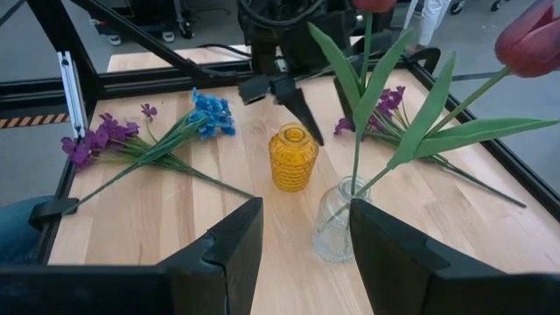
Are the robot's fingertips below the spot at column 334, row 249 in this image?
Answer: No.
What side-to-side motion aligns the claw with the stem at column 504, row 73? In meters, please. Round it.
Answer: 0.12 m to the right.
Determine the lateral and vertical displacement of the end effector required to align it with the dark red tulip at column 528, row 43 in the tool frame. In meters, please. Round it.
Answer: 0.12 m to the right / 0.06 m up.
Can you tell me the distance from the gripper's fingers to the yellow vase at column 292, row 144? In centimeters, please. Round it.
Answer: 28 cm.
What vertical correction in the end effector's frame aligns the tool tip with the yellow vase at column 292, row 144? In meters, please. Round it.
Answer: 0.06 m down.
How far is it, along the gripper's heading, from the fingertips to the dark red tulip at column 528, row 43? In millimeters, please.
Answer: 65 mm.
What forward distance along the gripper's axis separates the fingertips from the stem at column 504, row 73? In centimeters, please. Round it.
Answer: 7 cm.
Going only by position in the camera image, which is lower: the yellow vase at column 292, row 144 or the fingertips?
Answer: The fingertips.
